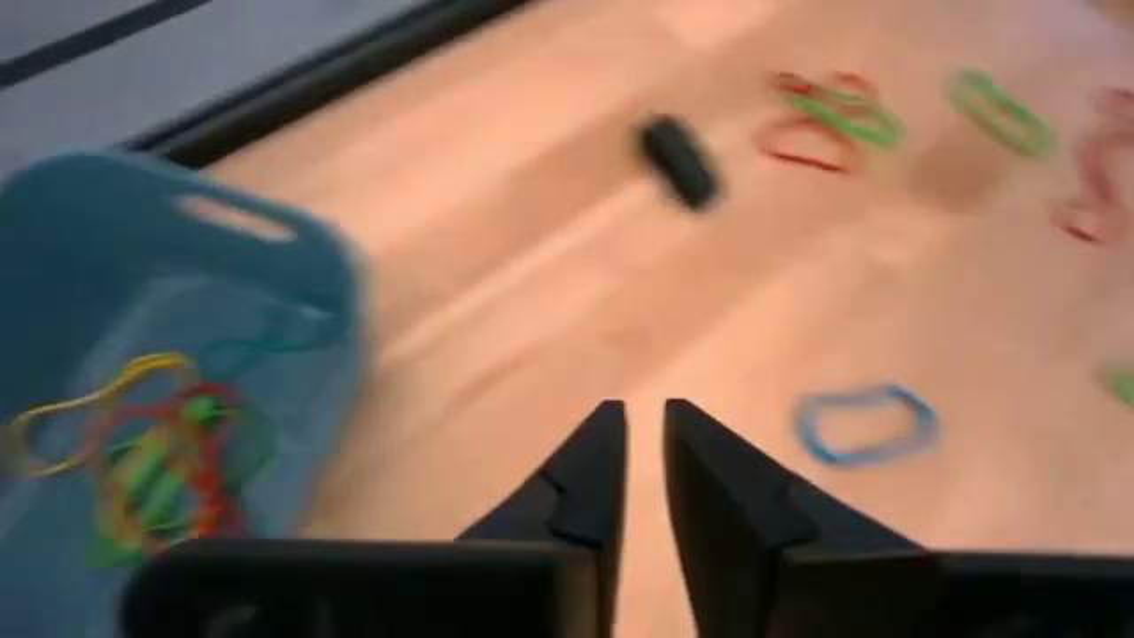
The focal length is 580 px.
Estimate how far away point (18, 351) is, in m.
0.232
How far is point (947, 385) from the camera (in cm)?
30.8
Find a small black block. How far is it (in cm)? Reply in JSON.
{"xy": [675, 160], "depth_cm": 32.3}
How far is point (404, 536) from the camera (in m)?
0.253
